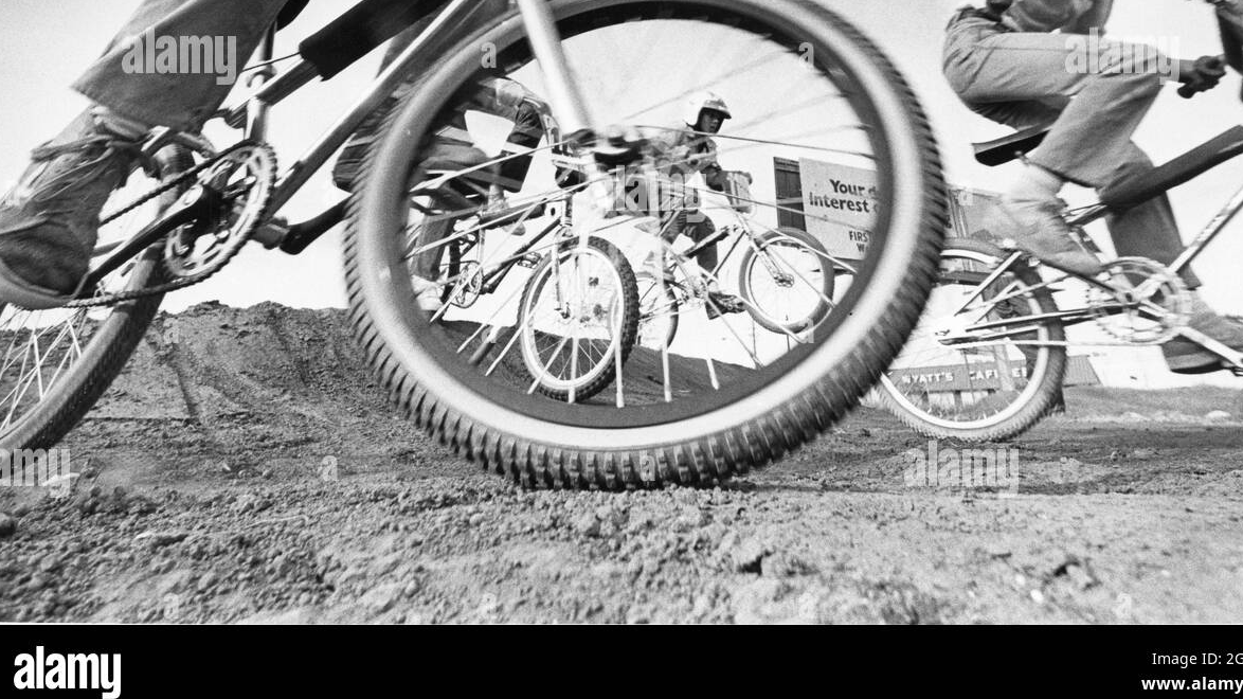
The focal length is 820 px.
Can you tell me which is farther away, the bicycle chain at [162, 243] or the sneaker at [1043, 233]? sneaker
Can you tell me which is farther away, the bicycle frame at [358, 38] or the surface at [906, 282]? bicycle frame at [358, 38]
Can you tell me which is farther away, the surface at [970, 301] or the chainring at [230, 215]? surface at [970, 301]
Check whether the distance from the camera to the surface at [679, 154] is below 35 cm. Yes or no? no
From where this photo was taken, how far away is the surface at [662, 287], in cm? 110.0
